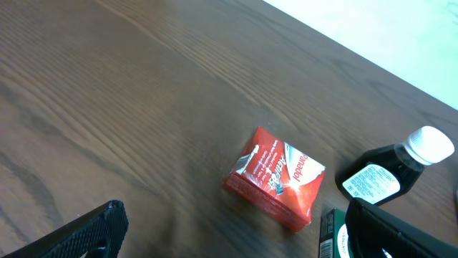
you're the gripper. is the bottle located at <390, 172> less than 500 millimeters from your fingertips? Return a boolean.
True
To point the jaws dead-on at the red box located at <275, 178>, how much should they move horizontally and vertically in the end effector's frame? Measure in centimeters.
Move the gripper 4 centimeters right and 6 centimeters down.
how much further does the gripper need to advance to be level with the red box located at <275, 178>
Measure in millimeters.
About 105 millimeters.
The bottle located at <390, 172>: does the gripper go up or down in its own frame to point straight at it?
For pointing at the bottle located at <390, 172>, the required vertical shift in the end effector's frame is down.
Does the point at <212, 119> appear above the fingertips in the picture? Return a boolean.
True.
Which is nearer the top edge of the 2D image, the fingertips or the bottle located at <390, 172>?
The bottle located at <390, 172> is nearer the top of the 2D image than the fingertips.
